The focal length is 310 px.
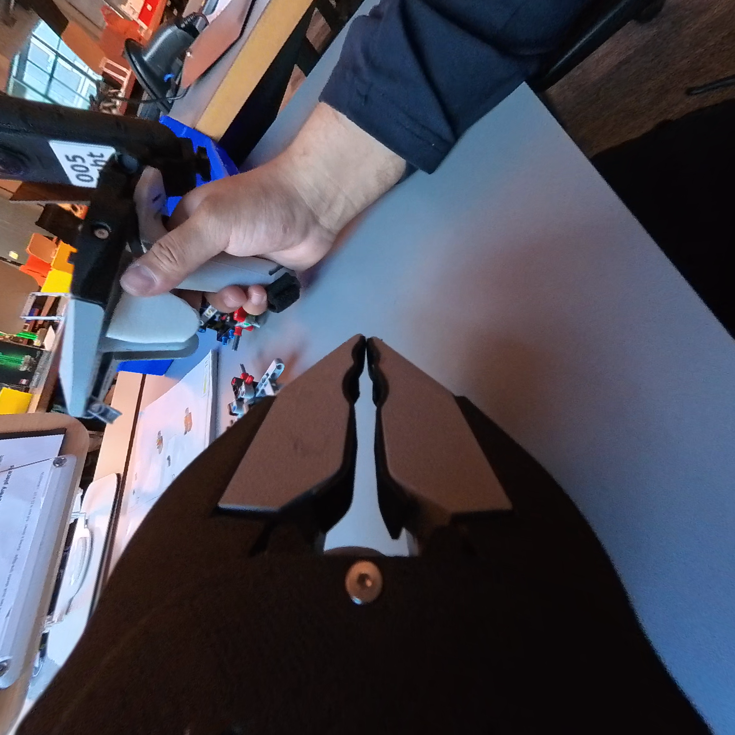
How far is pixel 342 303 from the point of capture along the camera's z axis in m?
0.230

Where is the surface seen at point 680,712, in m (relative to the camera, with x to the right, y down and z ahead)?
(0.042, 0.046, 0.041)

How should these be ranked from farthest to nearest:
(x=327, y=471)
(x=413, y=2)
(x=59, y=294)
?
(x=59, y=294) → (x=413, y=2) → (x=327, y=471)

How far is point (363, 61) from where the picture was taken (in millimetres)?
166

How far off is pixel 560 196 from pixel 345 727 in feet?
0.627

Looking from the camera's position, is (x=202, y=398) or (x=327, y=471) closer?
(x=327, y=471)

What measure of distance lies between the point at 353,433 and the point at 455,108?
0.203m

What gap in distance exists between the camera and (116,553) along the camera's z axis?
37.9 cm

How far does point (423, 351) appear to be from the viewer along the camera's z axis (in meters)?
0.173

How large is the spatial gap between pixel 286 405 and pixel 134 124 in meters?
0.231

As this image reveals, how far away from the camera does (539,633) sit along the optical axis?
0.045 meters

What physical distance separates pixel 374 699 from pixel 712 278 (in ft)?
0.548

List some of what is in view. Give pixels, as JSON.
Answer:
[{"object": "small assembly", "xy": [255, 389]}]

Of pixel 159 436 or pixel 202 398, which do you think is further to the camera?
pixel 159 436

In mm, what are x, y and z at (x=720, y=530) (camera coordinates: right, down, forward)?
(104, 48, 91)

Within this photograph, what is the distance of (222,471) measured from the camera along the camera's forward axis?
0.238 feet

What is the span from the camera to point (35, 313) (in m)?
1.514

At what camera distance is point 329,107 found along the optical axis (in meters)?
0.187
